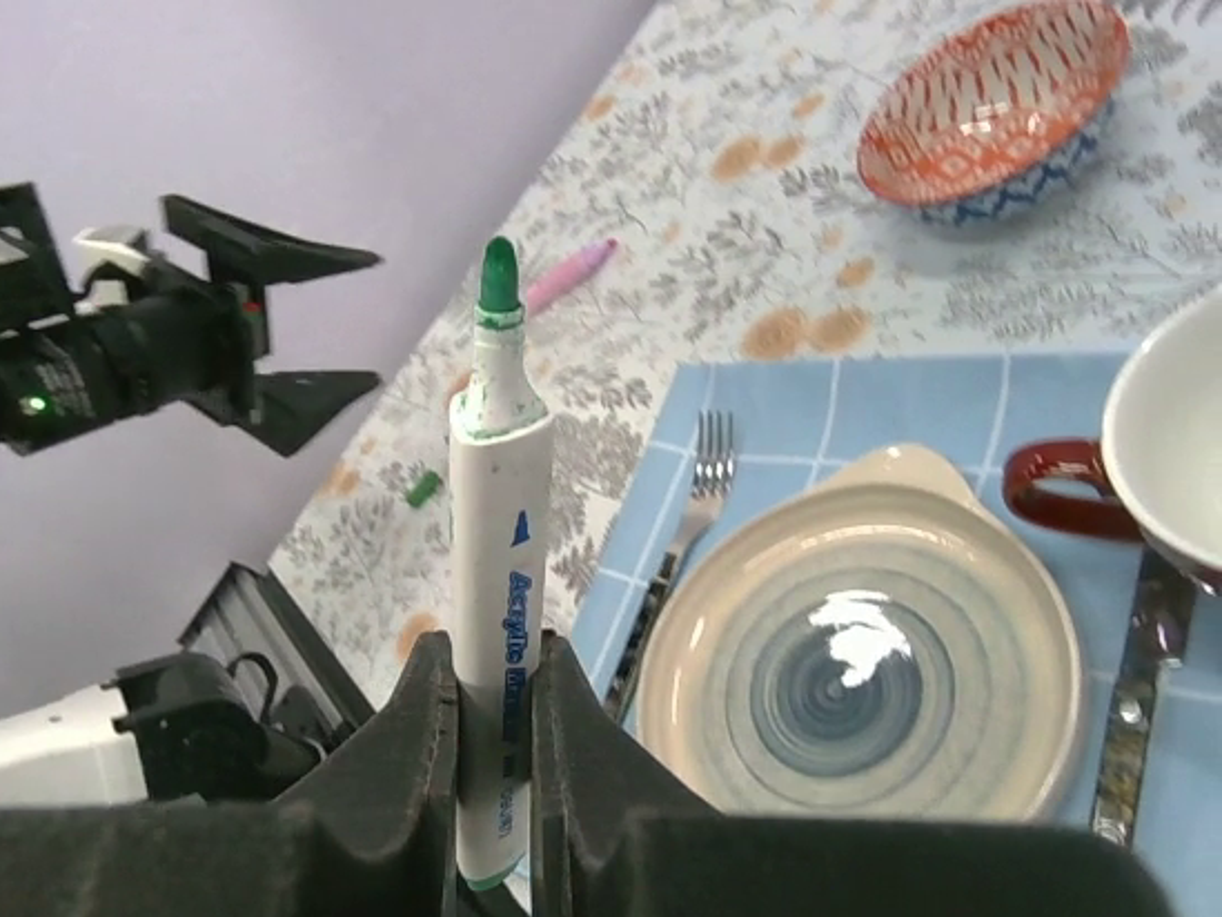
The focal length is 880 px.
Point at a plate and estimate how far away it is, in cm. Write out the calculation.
Location: (869, 655)
Opposite edges: (657, 627), (1073, 635)
Size in pixels = √((1073 - 657)² + (635 - 627)²) = 416 px
Actual size ≈ 17.8 cm
Distance = focal length × actual size / size in pixels = 880 × 17.8 / 416 = 37.7 cm
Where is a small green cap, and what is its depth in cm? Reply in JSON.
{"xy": [501, 268], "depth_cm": 9.5}
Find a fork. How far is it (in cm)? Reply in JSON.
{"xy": [715, 461], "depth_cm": 48.4}
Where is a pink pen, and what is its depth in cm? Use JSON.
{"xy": [586, 261], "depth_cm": 66.4}
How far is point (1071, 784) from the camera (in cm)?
30.3
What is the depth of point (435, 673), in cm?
12.3
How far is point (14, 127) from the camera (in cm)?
62.7
